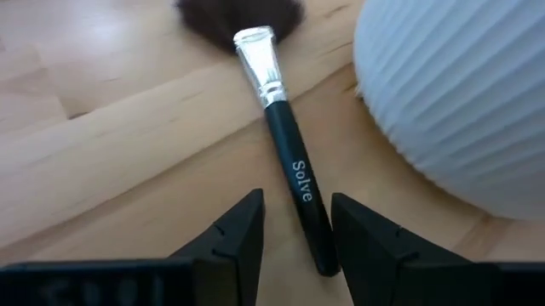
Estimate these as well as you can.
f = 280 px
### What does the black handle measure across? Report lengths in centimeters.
1.1 centimetres

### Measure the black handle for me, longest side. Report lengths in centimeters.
7.3 centimetres

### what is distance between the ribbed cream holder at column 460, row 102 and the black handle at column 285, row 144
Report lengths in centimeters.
6.1 centimetres

